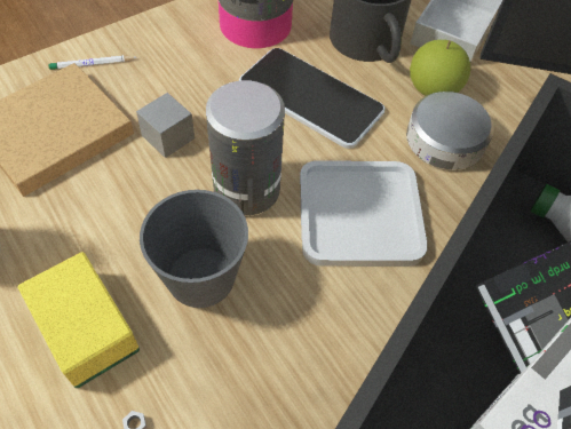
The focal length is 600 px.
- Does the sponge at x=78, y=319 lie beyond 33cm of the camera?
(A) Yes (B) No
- A
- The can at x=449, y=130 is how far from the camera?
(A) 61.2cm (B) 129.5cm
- A
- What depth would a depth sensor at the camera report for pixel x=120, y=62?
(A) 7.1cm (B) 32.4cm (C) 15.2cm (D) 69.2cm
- D
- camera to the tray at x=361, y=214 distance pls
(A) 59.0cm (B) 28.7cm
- A
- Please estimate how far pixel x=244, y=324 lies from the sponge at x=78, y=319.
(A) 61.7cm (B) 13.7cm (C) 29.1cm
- B
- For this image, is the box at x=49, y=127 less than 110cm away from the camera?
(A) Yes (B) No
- A
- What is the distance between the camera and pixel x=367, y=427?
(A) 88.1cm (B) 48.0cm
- B
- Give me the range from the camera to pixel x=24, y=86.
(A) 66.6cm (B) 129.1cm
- A
